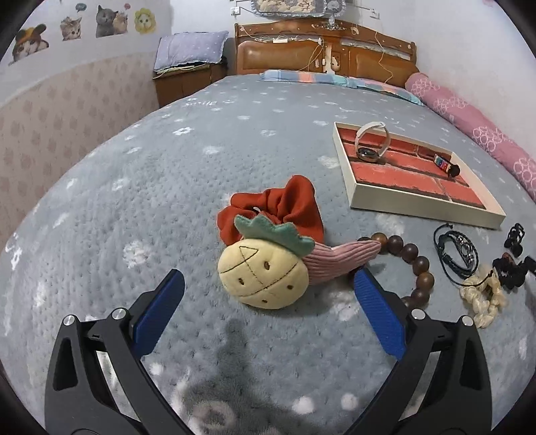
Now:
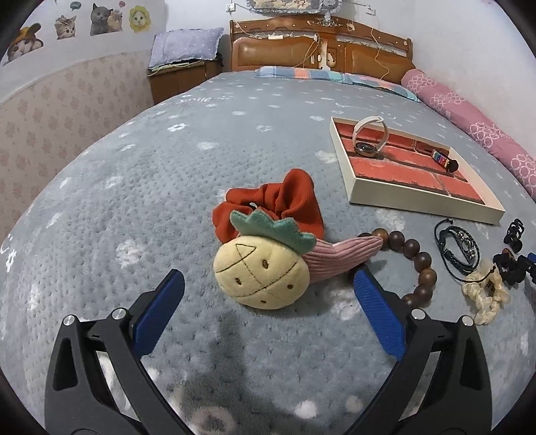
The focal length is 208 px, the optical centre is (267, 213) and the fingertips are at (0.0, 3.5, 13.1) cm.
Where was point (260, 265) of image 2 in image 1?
[262, 266]
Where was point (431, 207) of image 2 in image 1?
[432, 212]
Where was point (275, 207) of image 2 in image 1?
[277, 212]
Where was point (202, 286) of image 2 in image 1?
[206, 287]
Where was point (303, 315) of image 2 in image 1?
[302, 315]
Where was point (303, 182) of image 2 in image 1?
[303, 188]
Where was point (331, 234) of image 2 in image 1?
[331, 237]
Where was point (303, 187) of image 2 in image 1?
[303, 193]
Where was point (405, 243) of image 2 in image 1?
[404, 247]
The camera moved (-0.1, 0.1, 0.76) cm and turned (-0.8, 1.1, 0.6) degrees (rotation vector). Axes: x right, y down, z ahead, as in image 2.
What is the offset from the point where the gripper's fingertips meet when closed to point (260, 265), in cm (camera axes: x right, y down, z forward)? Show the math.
In image 1: (262, 266)
Lens distortion: small
With the camera's turn undone = (262, 266) rotated by (0.8, -1.1, -0.6) degrees = (259, 263)
Disparity in y = 263 − 265 = -2 px, too small to triangulate
Depth by eye ≈ 11.2 cm
Right of the camera = (x − centre x) × depth / focal length = (260 − 267) × 11.2 / 208 = -0.4 cm
Down from the camera = (y − centre y) × depth / focal length = (265 − 213) × 11.2 / 208 = 2.8 cm
Offset = (right, down, depth) − fingertips = (-0.4, 2.8, 11.2) − (0.0, 3.5, 13.1) = (-0.4, -0.7, -1.9) cm
Between the fingers? maybe
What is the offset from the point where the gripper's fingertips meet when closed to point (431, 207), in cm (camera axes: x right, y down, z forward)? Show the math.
In image 1: (432, 212)
Lens distortion: too large to triangulate
Depth by eye ≈ 20.8 cm
Right of the camera ≈ 21.4 cm
Down from the camera ≈ -0.7 cm
Offset = (right, down, depth) − fingertips = (21.4, -0.7, 20.8) − (0.0, 3.5, 13.1) = (21.4, -4.2, 7.7) cm
Between the fingers? no
